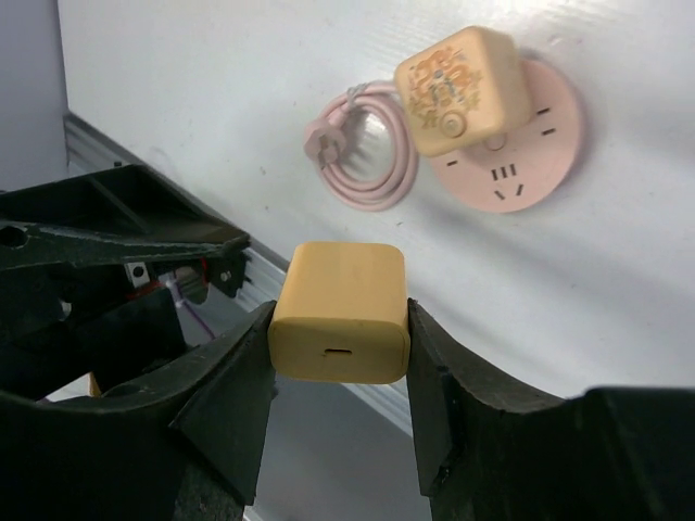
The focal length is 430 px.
(1) What's the distance to the spot at <200, 121> from the camera position?
Solution: 47.6 cm
(2) In three-dimensional space, how far apart are the spot at <547, 65> and the spot at <200, 121>?
Solution: 36.3 cm
(3) Can you tell me whether the spot at <330, 479> or the spot at <344, 327> is closer to the camera?
Solution: the spot at <344, 327>
(4) camera to the spot at <547, 65> distance pls
Solution: 27.4 cm
(5) From this vantage point, how far off is the spot at <478, 175>?
Solution: 29.5 cm
